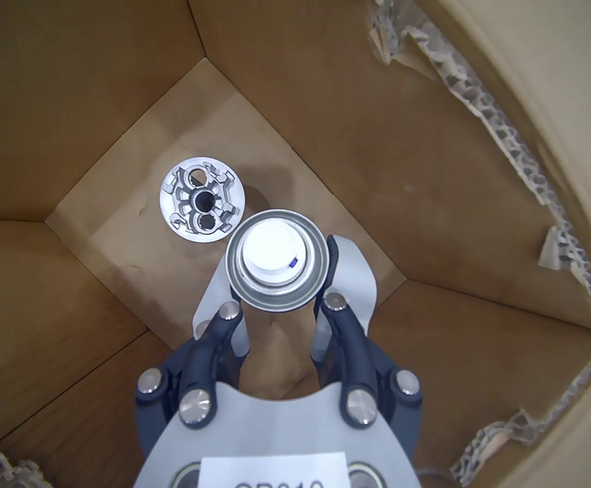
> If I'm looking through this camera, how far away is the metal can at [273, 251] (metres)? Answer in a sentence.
The metal can at [273, 251] sits 0.090m from the camera.
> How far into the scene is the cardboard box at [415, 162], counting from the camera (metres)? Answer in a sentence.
From where the picture was taken, the cardboard box at [415, 162] is about 0.105m away.
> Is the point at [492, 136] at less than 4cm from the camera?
No
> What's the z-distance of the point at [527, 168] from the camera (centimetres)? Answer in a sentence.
The point at [527, 168] appears at a camera distance of 6.8cm.
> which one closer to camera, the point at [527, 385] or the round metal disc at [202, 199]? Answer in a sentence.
Of the round metal disc at [202, 199] and the point at [527, 385], the one nearer the lens is the point at [527, 385].
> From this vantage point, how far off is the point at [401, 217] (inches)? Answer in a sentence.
The range from the camera to the point at [401, 217] is 6.0in.
